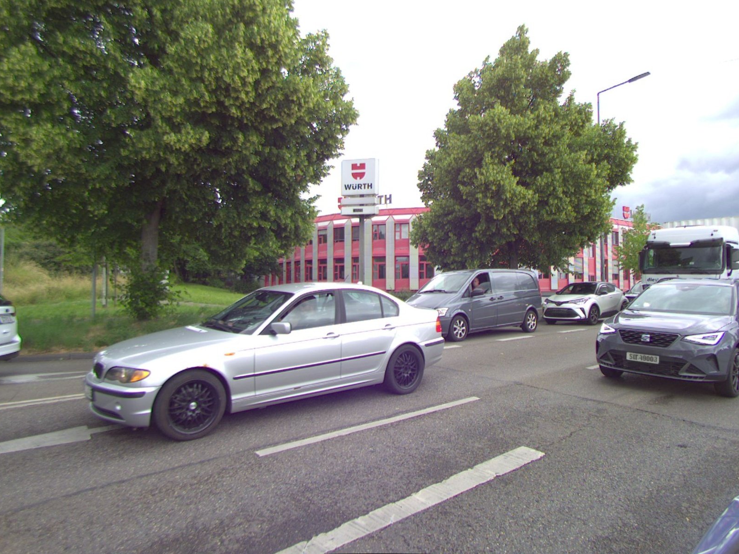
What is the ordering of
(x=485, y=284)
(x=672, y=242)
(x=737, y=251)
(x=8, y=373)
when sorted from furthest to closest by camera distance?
(x=672, y=242) > (x=737, y=251) > (x=485, y=284) > (x=8, y=373)

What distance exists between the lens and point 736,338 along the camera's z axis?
5728 mm

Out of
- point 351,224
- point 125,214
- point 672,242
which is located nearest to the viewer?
point 125,214

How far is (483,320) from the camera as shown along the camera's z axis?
12.0 metres

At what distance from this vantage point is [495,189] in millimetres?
16199

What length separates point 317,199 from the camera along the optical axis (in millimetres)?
13223

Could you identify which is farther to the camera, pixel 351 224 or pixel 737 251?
pixel 351 224

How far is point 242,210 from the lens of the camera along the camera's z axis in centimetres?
1145

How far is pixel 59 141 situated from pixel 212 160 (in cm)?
278

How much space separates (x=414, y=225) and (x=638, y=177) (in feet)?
31.4

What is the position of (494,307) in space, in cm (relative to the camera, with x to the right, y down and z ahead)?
(337, 77, 1223)

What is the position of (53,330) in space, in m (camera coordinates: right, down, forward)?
(-7.04, 1.14, 10.42)

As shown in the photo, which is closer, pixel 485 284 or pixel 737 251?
pixel 485 284

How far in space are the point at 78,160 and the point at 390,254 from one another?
3187cm

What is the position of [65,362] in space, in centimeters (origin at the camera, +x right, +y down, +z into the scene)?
(-583, 158, 898)

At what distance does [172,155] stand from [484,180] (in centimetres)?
1071

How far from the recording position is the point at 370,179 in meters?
26.8

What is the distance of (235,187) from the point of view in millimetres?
11786

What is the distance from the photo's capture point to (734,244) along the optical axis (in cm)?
1513

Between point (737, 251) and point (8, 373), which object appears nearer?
point (8, 373)

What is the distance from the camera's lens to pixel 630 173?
18720mm

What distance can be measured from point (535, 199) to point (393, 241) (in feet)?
77.9

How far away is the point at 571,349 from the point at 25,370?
1033 centimetres
